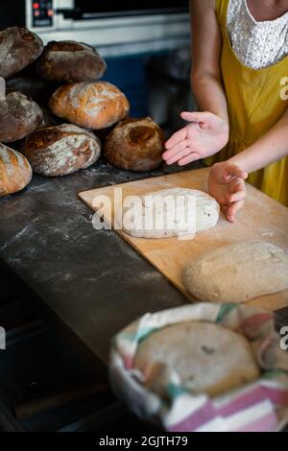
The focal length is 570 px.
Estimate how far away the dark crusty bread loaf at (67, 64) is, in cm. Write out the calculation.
Endpoints: (36, 64), (106, 64)
Real span ≈ 21.1 cm
Apparent span = 106 − 36 = 70 px
Depth = focal length × real span ÷ apparent span = 570 × 21.1 ÷ 70 = 171.8 cm
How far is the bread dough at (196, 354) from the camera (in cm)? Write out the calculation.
Endpoints: (133, 362), (258, 366)
Real span ≈ 18.4 cm
Apparent span = √((258 − 133)² + (366 − 362)²) = 125 px
Depth = focal length × real span ÷ apparent span = 570 × 18.4 ÷ 125 = 83.9 cm
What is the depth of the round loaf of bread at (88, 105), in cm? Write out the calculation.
Endpoints: (49, 108), (129, 103)
Real span ≈ 22.9 cm
Apparent span = √((129 − 49)² + (108 − 103)²) = 80 px
Depth = focal length × real span ÷ apparent span = 570 × 22.9 ÷ 80 = 163.2 cm
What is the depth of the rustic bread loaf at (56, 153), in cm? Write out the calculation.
Endpoints: (22, 153), (99, 140)
Real span ≈ 21.3 cm
Apparent span = √((99 − 22)² + (153 − 140)²) = 78 px
Depth = focal length × real span ÷ apparent span = 570 × 21.3 ÷ 78 = 155.7 cm
